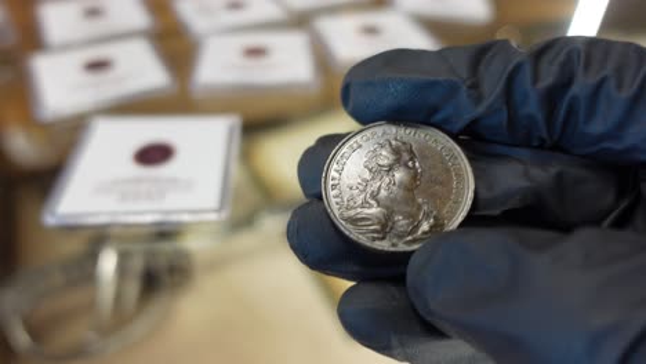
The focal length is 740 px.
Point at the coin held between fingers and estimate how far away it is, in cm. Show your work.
Pixel: (396, 185)
Endpoints: (323, 190), (472, 179)
Span in the image = √((472 - 323)² + (190 - 179)²) = 149 px
Physical span ≈ 3.5 cm
Distance from the camera = focal length × physical span / span in the image = 740 × 3.5 / 149 = 17.4 cm
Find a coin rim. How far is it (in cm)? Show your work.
Pixel: (398, 124)
Endpoints: (322, 189), (474, 178)
Span in the image = √((474 - 322)² + (189 - 178)²) = 152 px
Physical span ≈ 3.5 cm
Distance from the camera = focal length × physical span / span in the image = 740 × 3.5 / 152 = 17.0 cm
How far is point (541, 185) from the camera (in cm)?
17.6
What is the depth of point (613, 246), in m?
0.156
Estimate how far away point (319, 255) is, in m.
0.176
